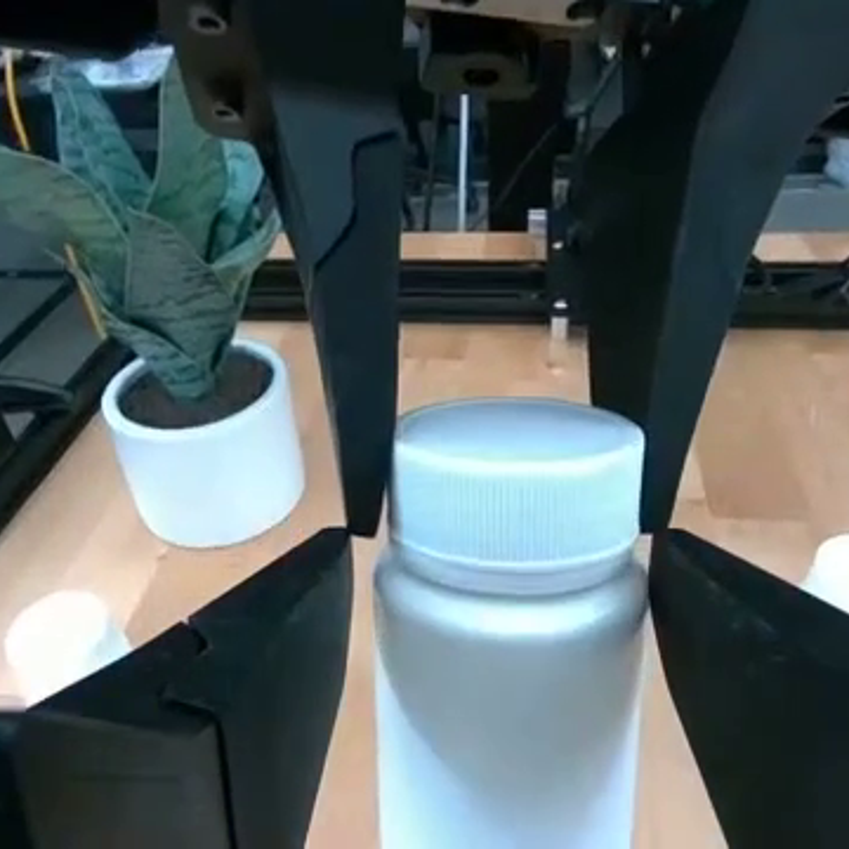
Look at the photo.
hey which is further back, the bottle near [510, 574] or the green plant near [170, 234]
Answer: the green plant
How wide must the gripper open to fit around the ribbed white cap near [515, 468]?
Answer: 3.3 cm
Quick check: how far is the bottle near [510, 574] from the ribbed white cap near [515, 468]?
Answer: 1.4 cm
